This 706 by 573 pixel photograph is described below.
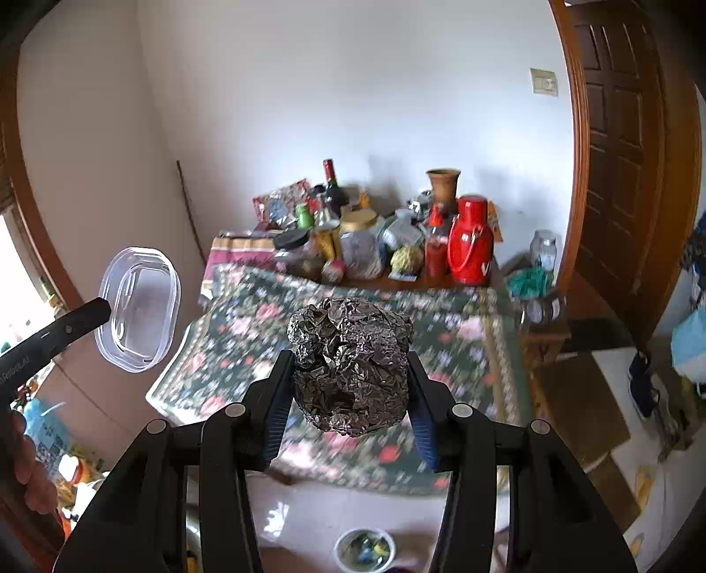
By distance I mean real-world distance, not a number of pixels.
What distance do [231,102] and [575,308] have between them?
2.059 meters

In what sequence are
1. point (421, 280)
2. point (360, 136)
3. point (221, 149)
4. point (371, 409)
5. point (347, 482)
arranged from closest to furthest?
point (371, 409)
point (347, 482)
point (421, 280)
point (360, 136)
point (221, 149)

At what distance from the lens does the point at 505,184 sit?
0.704 metres

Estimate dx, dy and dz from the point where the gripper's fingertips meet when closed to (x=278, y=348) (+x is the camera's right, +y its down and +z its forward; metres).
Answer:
(-0.138, 0.080, 0.409)

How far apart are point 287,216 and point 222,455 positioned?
0.935 metres

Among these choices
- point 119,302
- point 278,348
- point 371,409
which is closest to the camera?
point 371,409

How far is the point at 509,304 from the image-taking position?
1.606 feet

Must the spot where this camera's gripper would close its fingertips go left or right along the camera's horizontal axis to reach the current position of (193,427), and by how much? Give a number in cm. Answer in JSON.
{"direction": "left", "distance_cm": 4.9}

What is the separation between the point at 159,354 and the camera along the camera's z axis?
11.8 centimetres

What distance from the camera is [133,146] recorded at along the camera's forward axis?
71.0 cm

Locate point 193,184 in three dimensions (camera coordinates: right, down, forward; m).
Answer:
(-0.656, -0.463, 0.979)

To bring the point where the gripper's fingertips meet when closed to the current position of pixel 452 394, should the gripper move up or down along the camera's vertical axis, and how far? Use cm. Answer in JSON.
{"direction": "down", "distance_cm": 12.2}

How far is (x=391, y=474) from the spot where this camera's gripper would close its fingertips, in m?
0.270

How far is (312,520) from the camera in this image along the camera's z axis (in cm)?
75.2

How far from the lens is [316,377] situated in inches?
3.93

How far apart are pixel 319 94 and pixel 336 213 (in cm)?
40.4

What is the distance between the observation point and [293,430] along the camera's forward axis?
38.0 centimetres

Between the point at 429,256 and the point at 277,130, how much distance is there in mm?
651

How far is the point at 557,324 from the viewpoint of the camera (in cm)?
71.0

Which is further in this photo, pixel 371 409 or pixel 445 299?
pixel 445 299

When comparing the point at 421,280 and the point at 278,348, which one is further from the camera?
the point at 421,280

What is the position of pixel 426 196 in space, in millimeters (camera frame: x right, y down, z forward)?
(251, -293, 775)

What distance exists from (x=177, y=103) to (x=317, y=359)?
4.027 feet

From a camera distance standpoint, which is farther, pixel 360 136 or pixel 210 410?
pixel 360 136

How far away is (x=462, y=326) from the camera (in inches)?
18.87

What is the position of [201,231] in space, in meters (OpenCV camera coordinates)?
(-0.664, -0.277, 1.115)

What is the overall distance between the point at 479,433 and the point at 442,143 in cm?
83.3
